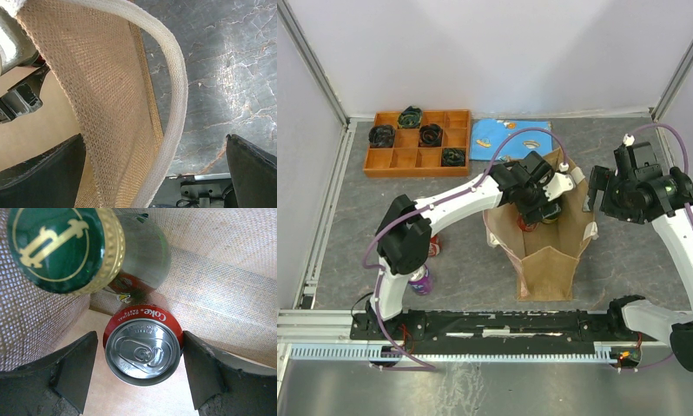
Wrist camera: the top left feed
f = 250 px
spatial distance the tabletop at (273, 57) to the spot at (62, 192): 31 cm.
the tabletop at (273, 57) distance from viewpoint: 31 cm.
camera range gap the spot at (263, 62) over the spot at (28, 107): 13 cm.
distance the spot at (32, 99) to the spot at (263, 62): 28 cm.
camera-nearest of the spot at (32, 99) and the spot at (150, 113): The spot at (32, 99).
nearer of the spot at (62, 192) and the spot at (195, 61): The spot at (62, 192).
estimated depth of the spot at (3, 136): 31 cm.
